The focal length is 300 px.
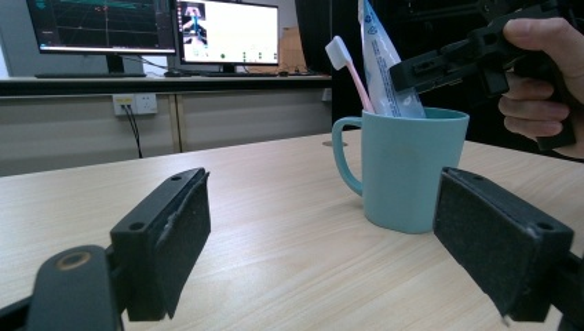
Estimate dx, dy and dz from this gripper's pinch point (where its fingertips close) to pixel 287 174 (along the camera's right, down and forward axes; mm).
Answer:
(-16, 6, 293)

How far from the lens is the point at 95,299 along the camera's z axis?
5.0 cm

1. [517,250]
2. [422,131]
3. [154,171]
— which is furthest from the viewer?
[154,171]

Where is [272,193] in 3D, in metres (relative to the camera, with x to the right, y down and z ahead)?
(-0.021, 0.033, 0.341)

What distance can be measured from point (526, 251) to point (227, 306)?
161 millimetres

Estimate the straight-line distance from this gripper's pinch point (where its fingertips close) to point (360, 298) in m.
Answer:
0.112

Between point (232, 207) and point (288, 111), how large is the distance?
1.500 metres

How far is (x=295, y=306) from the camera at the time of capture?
180 mm

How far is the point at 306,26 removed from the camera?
5.382ft

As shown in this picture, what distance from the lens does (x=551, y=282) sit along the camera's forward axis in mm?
62

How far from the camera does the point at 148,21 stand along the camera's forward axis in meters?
1.534

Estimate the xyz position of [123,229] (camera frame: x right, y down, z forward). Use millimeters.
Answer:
(-36, 14, 63)

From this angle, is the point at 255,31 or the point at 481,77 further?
the point at 255,31

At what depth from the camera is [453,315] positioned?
0.574ft

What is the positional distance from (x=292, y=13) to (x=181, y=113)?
5.514 feet

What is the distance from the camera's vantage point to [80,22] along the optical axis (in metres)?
1.404

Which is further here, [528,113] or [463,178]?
[528,113]

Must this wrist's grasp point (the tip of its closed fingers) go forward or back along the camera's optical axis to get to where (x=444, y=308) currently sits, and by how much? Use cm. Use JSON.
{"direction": "forward", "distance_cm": 6.7}

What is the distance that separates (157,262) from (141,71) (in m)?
1.895

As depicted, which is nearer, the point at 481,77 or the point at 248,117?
the point at 481,77

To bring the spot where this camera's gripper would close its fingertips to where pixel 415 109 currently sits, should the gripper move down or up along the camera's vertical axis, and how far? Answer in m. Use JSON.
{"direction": "up", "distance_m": 0.056}

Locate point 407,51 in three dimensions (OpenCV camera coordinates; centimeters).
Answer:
(53.0, -51.7, 135.3)

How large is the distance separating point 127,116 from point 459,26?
1377mm

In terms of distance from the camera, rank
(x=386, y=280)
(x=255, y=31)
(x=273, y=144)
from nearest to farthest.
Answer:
(x=386, y=280) < (x=273, y=144) < (x=255, y=31)

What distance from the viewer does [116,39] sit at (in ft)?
4.879

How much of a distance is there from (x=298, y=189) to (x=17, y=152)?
127.3cm

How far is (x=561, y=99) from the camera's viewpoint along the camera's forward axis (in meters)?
0.232
